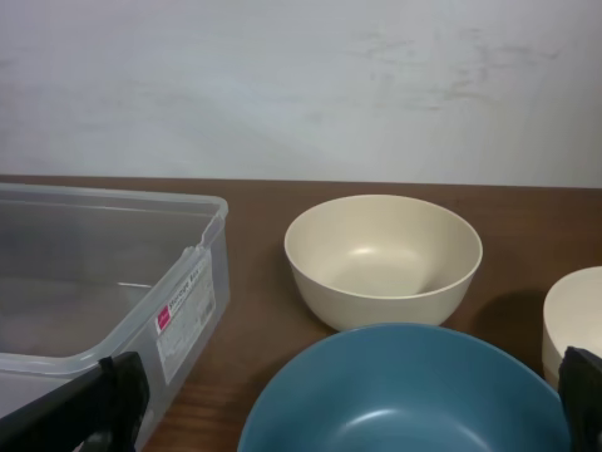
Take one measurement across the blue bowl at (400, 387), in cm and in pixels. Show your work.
Actual size ≈ 15.2 cm
Edge pixels: (266, 387), (549, 387)
Size in pixels = 549 - 266 = 283 px
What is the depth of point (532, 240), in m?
0.48
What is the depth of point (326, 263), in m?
0.41
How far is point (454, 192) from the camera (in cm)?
60.1
